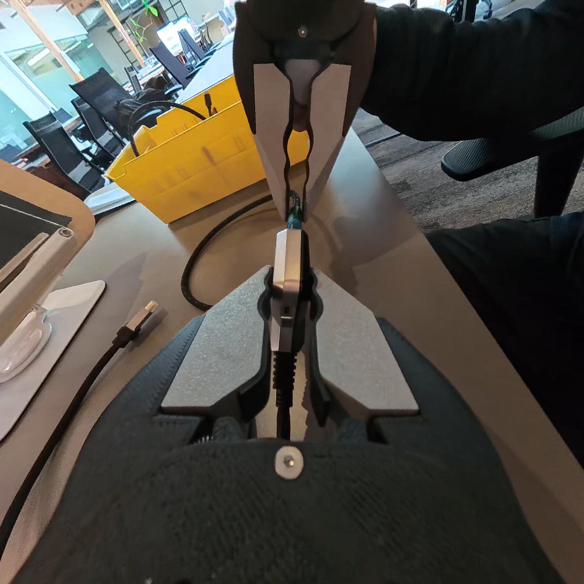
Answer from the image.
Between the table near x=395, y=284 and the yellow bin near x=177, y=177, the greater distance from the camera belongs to the yellow bin.
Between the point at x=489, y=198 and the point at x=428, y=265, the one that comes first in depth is the point at x=428, y=265.
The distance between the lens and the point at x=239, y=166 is 36.0 cm.
